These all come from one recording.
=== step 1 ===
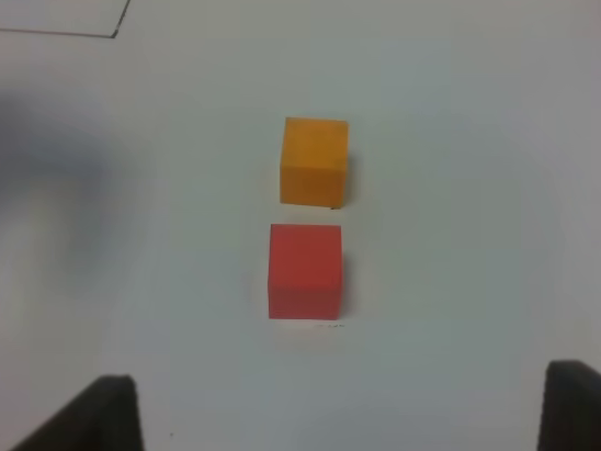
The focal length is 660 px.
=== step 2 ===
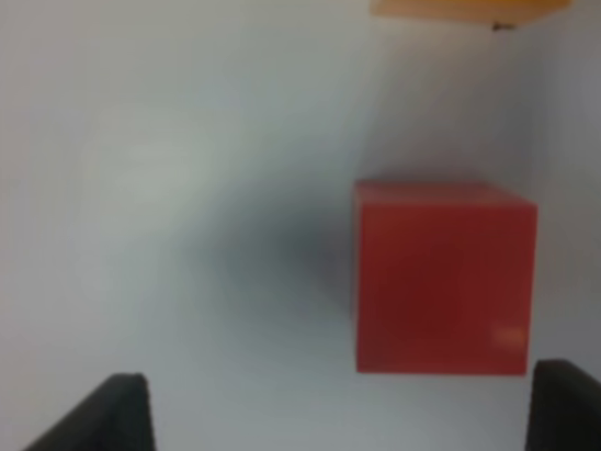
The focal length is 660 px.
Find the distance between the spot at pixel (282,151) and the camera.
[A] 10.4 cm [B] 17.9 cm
B
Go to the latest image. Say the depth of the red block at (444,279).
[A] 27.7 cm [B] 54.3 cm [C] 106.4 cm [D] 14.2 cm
D
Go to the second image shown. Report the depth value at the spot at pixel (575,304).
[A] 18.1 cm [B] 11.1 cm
A
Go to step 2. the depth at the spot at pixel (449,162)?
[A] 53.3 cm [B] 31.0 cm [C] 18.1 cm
C
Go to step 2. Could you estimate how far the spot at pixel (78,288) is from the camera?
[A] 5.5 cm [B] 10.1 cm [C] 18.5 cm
C
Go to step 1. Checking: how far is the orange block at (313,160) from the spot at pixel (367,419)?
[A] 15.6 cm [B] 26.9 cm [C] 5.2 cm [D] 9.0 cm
A
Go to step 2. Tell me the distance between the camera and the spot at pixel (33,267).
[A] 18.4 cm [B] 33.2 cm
A
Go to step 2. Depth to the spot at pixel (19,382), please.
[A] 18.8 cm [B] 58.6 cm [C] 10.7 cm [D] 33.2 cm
A
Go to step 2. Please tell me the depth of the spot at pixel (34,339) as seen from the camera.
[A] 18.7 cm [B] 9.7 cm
A
